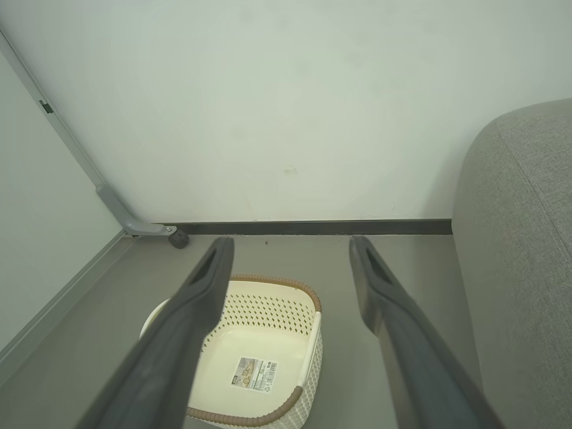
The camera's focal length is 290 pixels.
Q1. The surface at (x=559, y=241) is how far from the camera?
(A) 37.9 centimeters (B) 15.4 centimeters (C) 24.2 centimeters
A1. (C)

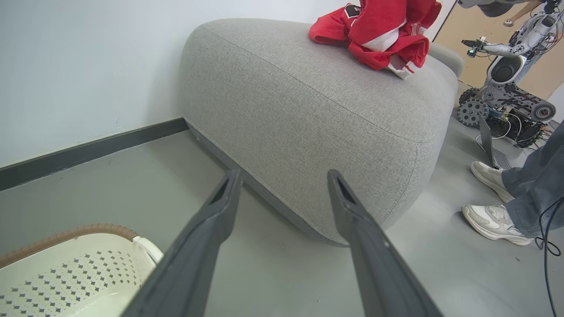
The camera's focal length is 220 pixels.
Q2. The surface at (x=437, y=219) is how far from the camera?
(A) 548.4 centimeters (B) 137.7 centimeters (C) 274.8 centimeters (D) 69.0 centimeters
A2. (D)

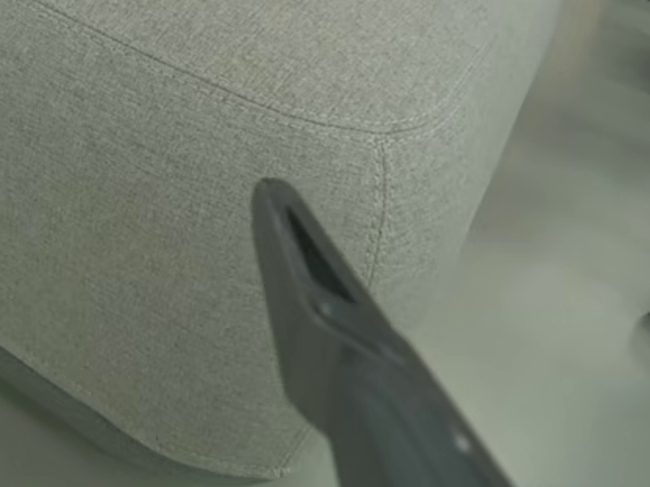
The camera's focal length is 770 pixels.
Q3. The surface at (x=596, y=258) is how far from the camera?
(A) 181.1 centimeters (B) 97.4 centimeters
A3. (B)

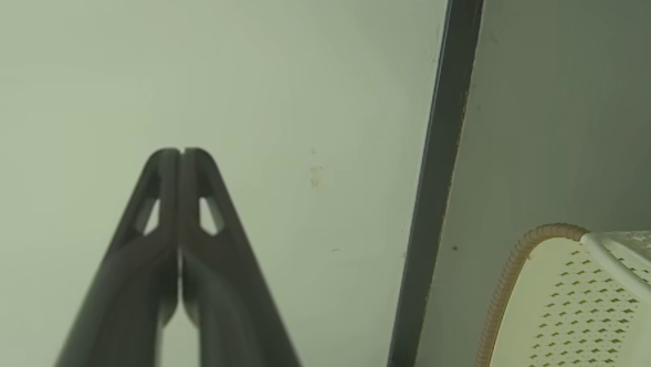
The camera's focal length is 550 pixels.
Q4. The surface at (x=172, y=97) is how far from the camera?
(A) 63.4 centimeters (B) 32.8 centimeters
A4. (A)

